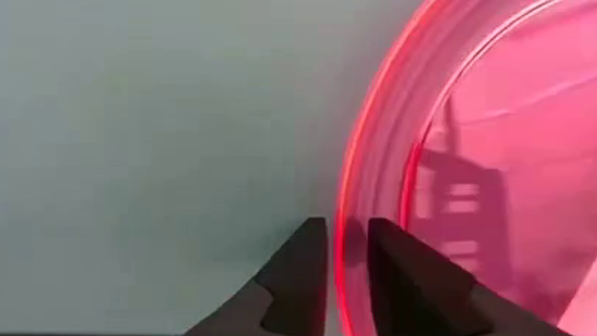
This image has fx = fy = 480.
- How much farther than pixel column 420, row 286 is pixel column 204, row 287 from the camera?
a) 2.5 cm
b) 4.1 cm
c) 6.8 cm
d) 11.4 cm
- b) 4.1 cm
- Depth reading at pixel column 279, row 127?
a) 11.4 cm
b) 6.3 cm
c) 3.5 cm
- a) 11.4 cm
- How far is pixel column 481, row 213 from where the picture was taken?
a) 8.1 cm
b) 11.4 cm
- b) 11.4 cm
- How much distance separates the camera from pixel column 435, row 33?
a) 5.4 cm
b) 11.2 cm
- b) 11.2 cm
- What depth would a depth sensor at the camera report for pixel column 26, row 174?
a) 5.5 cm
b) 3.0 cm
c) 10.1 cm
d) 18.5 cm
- c) 10.1 cm
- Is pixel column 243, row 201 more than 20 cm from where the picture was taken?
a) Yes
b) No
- b) No
